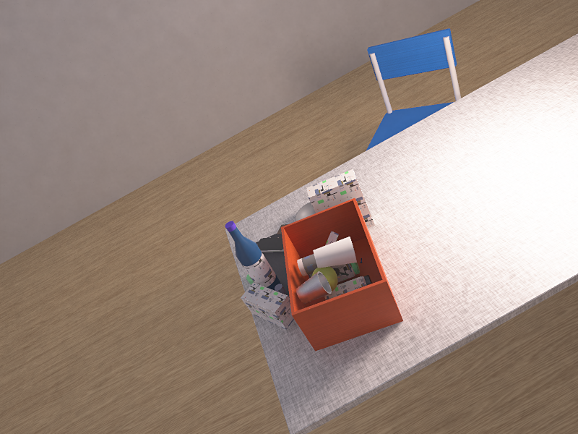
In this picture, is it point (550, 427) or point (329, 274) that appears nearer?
point (329, 274)

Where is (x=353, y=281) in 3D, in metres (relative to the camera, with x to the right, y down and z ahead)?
(0.190, 0.190, 1.289)

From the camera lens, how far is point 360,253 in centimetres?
145.4

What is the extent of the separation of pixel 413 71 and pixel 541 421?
5.456 feet

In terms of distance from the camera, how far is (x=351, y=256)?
1.229 meters

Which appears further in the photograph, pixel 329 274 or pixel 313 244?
pixel 313 244

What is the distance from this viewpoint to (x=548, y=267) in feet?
3.745

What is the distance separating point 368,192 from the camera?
5.541ft

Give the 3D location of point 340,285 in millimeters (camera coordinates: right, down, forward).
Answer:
(153, 202, 1300)

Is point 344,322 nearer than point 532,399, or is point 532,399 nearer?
point 344,322

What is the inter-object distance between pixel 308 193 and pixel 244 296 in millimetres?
394

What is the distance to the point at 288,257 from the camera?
1339mm

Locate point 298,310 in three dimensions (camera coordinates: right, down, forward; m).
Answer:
(0.024, 0.245, 1.149)

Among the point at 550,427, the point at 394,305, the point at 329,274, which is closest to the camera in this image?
the point at 394,305

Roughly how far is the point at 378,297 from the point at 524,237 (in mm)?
470

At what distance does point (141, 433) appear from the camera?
2.126 meters

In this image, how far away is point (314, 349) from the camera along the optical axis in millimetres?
1236

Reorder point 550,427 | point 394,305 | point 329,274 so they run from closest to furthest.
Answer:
point 394,305 → point 329,274 → point 550,427

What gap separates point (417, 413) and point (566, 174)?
1001mm

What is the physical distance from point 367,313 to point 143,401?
1.624m

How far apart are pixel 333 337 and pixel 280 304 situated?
0.618 feet

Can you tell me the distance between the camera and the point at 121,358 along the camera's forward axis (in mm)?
2589

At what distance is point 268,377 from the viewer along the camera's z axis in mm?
2069
